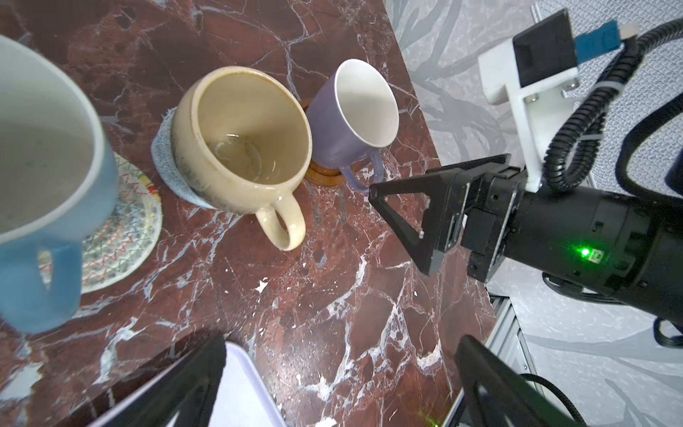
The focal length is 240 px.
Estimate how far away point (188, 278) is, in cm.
21.2
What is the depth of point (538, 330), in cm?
53.3
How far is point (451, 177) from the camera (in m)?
0.140
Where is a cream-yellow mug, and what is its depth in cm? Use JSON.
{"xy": [240, 131], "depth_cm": 23.8}
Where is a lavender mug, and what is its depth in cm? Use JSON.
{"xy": [366, 109], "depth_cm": 29.0}
